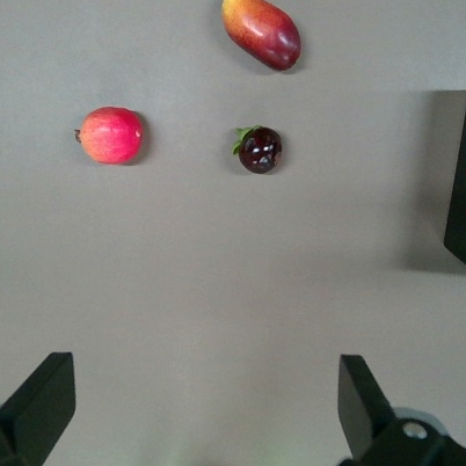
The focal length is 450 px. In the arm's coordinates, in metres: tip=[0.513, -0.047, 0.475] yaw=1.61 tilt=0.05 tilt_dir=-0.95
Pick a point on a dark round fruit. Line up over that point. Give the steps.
Dark round fruit: pixel (260, 151)
Where the gripper would land: (241, 212)
Offset right in the image ≈ 0.025 m
Offset up in the image ≈ 0.085 m
Image right, in the arm's axes = (cos(yaw), sin(yaw)) = (cos(1.61), sin(1.61)) = (-0.039, 0.999)
Image up, in the arm's axes = (-sin(yaw), cos(yaw)) = (-0.999, -0.039)
Move = offset right * image right + offset up * image up = 0.025 * (-0.039, 0.999) + 0.085 * (-0.999, -0.039) = (-0.086, 0.022) m
Target = tip + move = (0.513, -0.047) + (-0.086, 0.022) = (0.427, -0.025) m
Length of the move = sqrt((-0.086)^2 + 0.022^2) = 0.089 m
Lined up already (within 0.02 m)? 0.089 >= 0.02, so no
